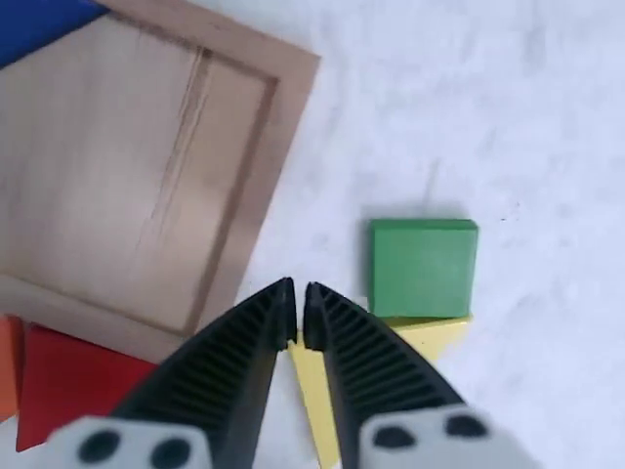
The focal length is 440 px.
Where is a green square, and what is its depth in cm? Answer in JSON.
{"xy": [422, 258], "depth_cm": 15.3}
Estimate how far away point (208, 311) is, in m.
0.171
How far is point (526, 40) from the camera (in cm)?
13.5
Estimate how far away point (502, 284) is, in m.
0.163
